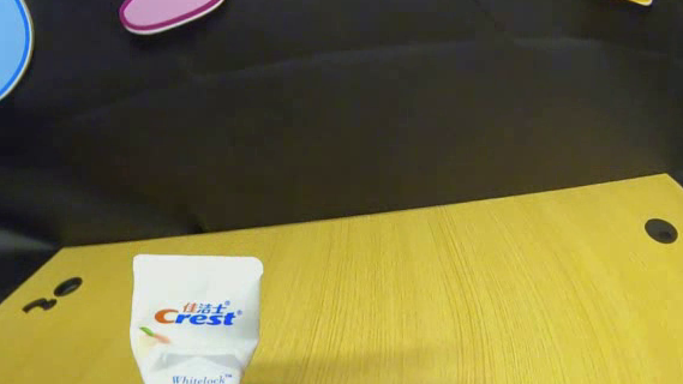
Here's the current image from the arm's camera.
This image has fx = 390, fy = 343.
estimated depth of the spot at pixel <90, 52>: 14.2in
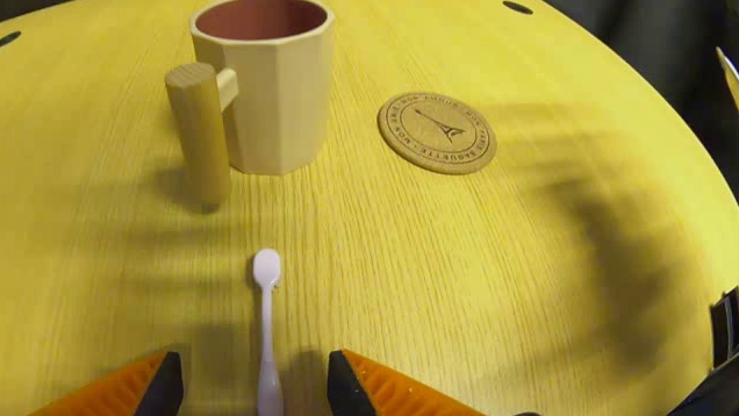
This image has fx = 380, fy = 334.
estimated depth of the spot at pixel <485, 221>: 9.1in
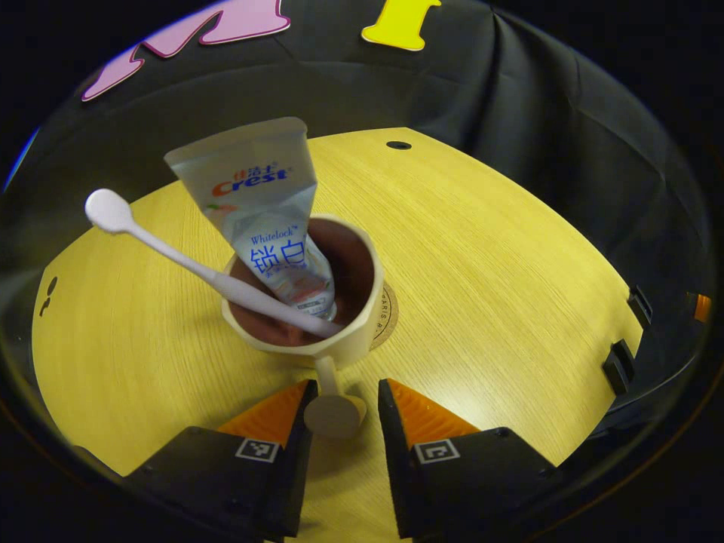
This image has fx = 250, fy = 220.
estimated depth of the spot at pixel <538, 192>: 23.6in
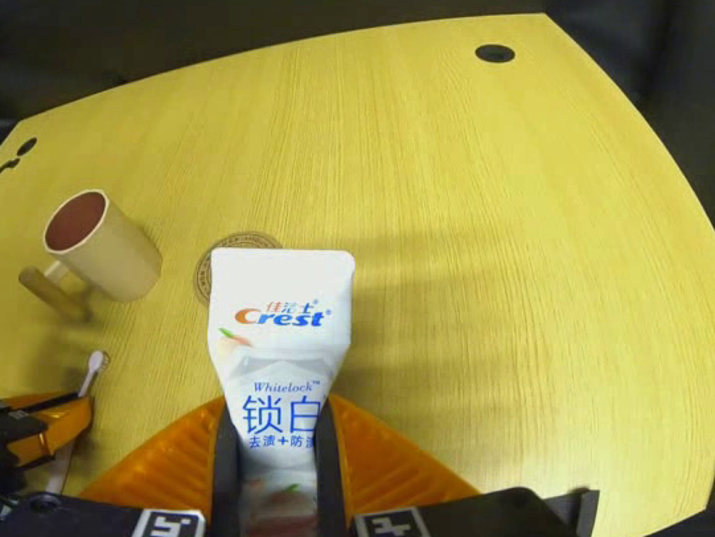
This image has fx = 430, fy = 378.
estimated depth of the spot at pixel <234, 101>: 20.9in
